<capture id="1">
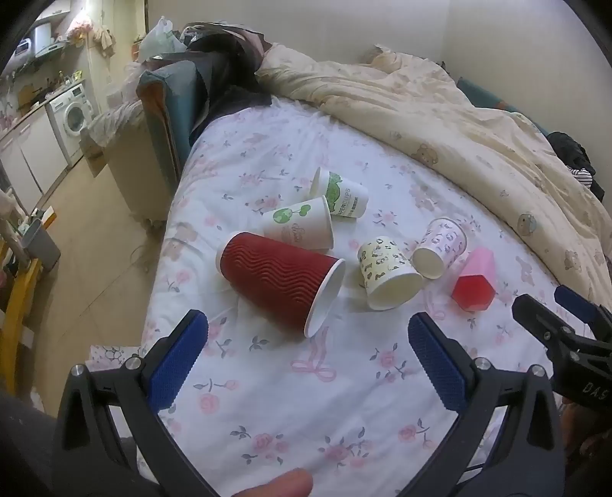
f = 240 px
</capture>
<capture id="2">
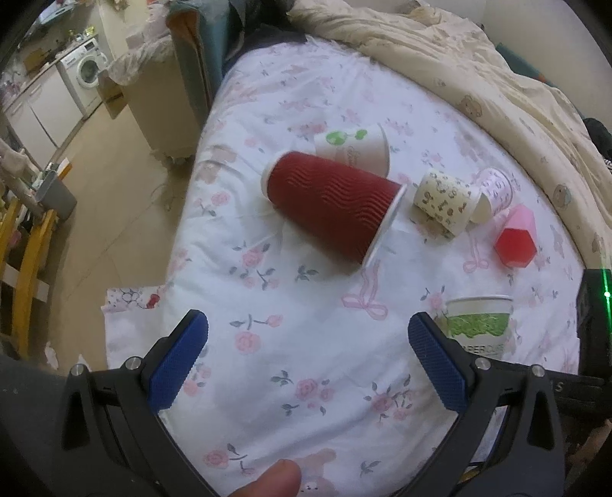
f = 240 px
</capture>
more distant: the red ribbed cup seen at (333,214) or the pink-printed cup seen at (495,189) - the pink-printed cup
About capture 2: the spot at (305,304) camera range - 21 centimetres
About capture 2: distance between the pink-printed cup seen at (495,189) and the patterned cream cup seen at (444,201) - 10 centimetres
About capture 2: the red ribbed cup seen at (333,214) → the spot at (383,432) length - 20 centimetres
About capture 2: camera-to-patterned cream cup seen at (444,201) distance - 22 centimetres
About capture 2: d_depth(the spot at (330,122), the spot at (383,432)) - 17 centimetres
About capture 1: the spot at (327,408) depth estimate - 19 centimetres
